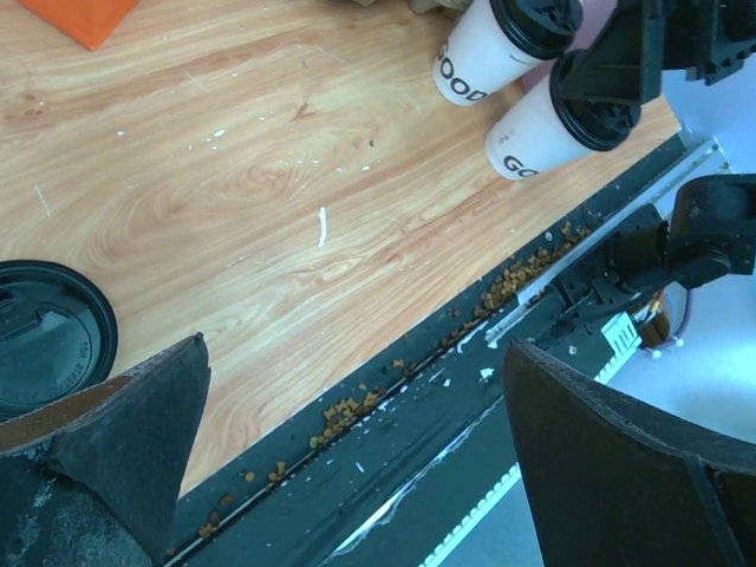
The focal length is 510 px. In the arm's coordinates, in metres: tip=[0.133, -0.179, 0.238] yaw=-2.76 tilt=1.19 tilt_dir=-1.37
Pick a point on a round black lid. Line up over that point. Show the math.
Round black lid: at (18, 337)
Spot straight below the gripper: (216, 389)
Gap right in the image ≈ -0.118 m
Gap up in the image ≈ 0.024 m
Image right, in the arm's axes = (cos(yaw), sin(yaw)) = (cos(-2.76), sin(-2.76)) = (-0.928, -0.372)
Image up, in the arm's axes = (-sin(yaw), cos(yaw)) = (0.372, -0.928)
Move = gap right × image right + gap up × image up = -0.118 × (-0.928, -0.372) + 0.024 × (0.372, -0.928) = (0.118, 0.022) m
Goal = tip + move = (0.133, -0.179) + (0.118, 0.022) = (0.251, -0.157) m
Length of the move = √(0.118² + 0.022²) = 0.120 m
Already lined up (within 0.02 m)? 0.120 ≥ 0.02, so no
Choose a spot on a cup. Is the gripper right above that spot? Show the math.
Cup: at (551, 130)
Spot straight below the gripper: (216, 389)
Gap right in the image ≈ 0.241 m
Gap up in the image ≈ 0.220 m
Image right, in the arm's axes = (cos(yaw), sin(yaw)) = (cos(-2.76), sin(-2.76)) = (-0.928, -0.372)
Image up, in the arm's axes = (-sin(yaw), cos(yaw)) = (0.372, -0.928)
Move = gap right × image right + gap up × image up = 0.241 × (-0.928, -0.372) + 0.220 × (0.372, -0.928) = (-0.142, -0.294) m
Goal = tip + move = (0.133, -0.179) + (-0.142, -0.294) = (-0.009, -0.473) m
Length of the move = √((-0.142)² + (-0.294)²) = 0.326 m
Lined up (within 0.02 m)? 0.326 ≥ 0.02, so no
